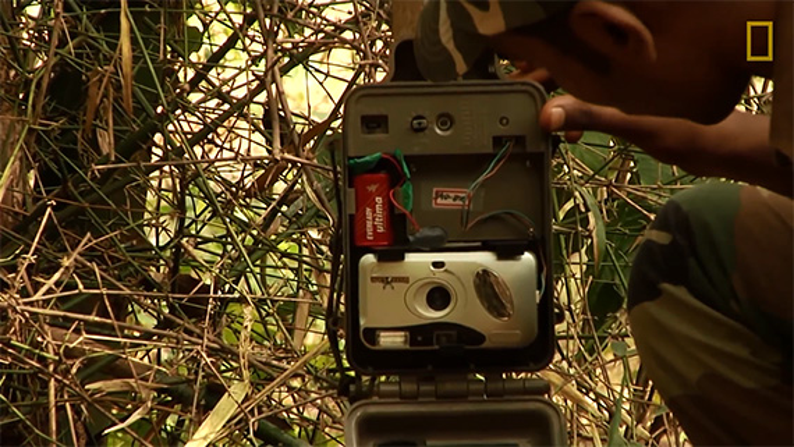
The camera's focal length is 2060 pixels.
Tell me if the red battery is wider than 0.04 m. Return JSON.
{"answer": false}
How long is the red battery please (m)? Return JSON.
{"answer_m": 0.05}
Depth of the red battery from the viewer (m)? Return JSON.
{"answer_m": 1.38}
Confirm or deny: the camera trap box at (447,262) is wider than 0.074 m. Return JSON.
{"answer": true}
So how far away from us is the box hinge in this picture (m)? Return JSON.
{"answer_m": 1.37}
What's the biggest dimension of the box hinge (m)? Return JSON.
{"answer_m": 0.12}
